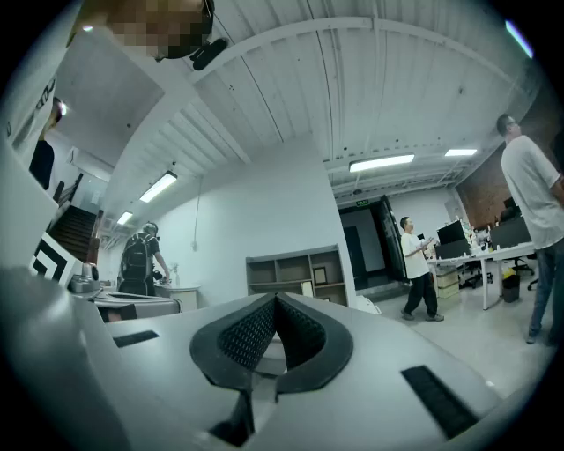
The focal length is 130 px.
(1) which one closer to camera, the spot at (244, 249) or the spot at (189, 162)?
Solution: The spot at (244, 249).
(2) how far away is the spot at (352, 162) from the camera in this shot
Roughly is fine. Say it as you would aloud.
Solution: One hundred seventy-two centimetres.
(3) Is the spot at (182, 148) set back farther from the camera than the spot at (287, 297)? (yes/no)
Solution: Yes.
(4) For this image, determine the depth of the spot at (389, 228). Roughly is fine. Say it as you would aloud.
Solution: Two hundred eighty-three centimetres.
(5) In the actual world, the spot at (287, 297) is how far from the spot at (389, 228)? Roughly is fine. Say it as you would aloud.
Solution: Three hundred eighty-eight centimetres.
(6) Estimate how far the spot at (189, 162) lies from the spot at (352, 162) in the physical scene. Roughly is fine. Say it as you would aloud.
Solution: Two hundred fifty-two centimetres.
